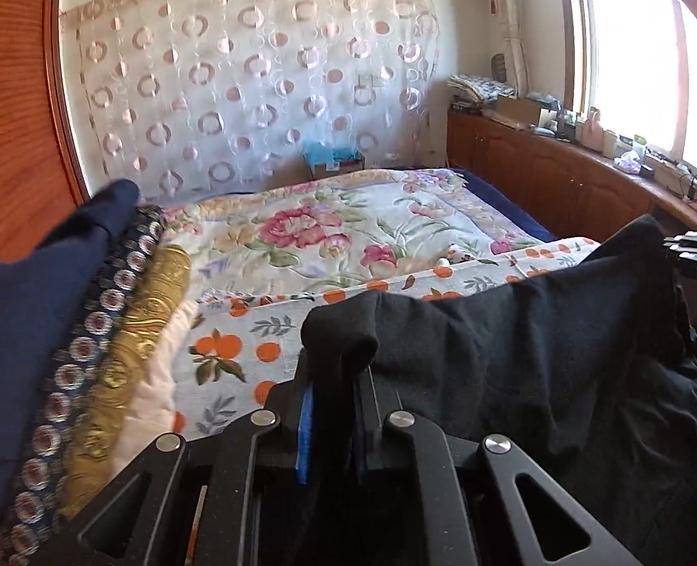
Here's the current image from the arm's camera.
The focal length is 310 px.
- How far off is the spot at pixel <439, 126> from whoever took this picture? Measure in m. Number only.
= 1.802
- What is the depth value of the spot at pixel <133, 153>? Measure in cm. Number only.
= 134.5
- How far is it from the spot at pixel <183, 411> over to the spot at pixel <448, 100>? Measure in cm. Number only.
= 214.0
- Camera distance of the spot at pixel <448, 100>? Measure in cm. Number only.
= 170.9
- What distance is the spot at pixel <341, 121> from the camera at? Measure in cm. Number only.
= 165.2
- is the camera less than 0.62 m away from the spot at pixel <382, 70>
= no
